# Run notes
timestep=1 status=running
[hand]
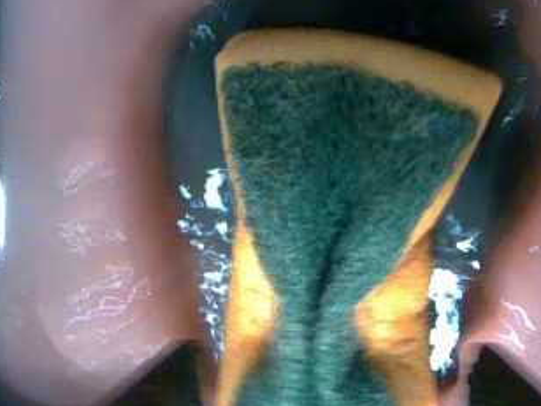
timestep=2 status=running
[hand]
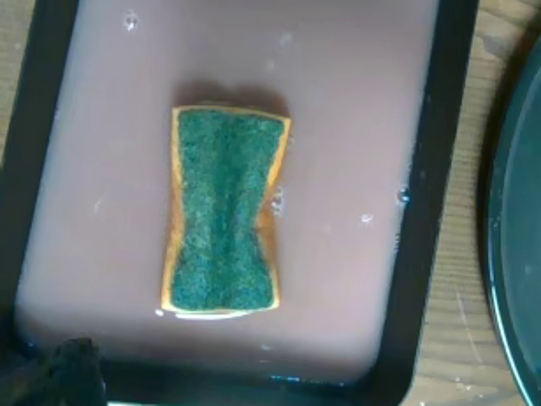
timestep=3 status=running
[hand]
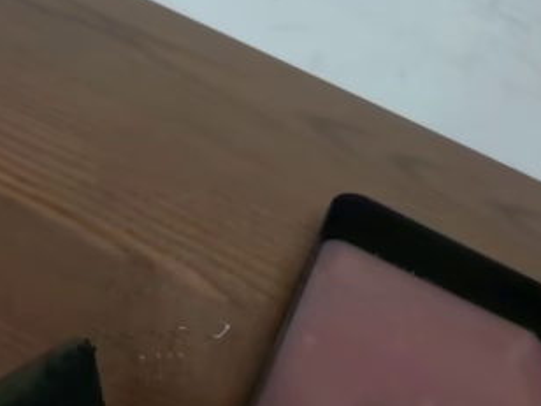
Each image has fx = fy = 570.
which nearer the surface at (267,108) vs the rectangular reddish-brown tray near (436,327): the rectangular reddish-brown tray near (436,327)
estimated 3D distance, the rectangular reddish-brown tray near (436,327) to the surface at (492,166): 0.29 metres
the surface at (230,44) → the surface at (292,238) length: 0.28 metres
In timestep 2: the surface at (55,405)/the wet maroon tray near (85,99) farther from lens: the wet maroon tray near (85,99)
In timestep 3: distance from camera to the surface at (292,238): 0.39 metres
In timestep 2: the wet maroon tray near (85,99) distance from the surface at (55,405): 0.21 metres
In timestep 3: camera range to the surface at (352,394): 0.30 metres
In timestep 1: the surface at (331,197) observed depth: 0.10 metres
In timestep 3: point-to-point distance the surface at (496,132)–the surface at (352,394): 0.39 metres
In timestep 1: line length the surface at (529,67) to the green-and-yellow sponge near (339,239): 0.05 metres
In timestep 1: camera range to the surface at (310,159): 0.10 metres
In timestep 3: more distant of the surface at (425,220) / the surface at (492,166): the surface at (492,166)
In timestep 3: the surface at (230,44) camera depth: 0.59 metres
